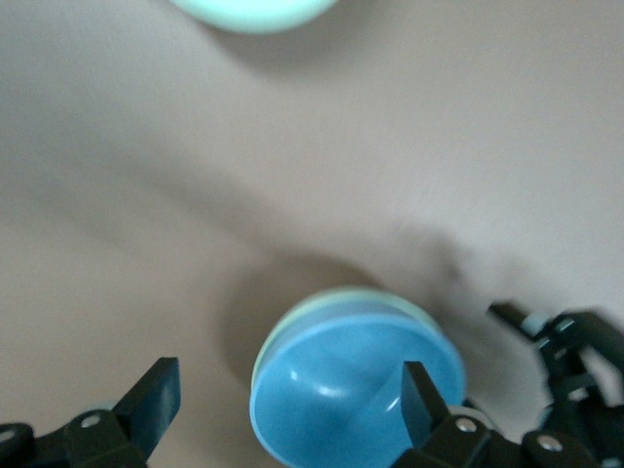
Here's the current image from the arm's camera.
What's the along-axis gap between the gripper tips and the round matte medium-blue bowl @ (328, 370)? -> Roughly 4.6 inches.
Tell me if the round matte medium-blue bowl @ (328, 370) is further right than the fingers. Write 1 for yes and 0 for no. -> 1
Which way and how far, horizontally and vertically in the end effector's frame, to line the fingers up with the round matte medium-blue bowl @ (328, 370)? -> Right by 0.8 inches and down by 1.9 inches.
